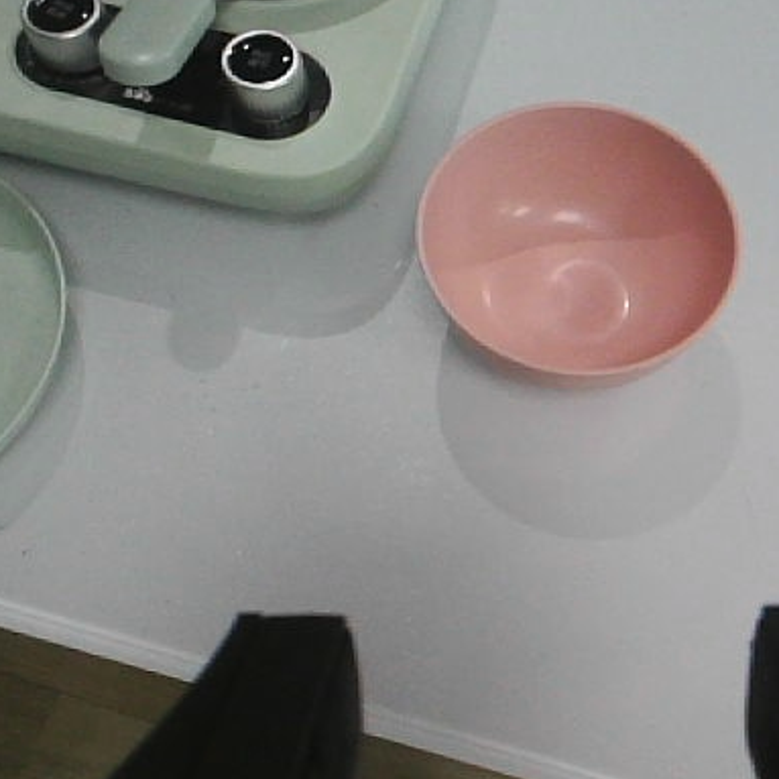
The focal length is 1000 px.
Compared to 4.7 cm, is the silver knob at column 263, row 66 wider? nope
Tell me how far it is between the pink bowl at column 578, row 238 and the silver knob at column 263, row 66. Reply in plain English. Estimated: 15.1 cm.
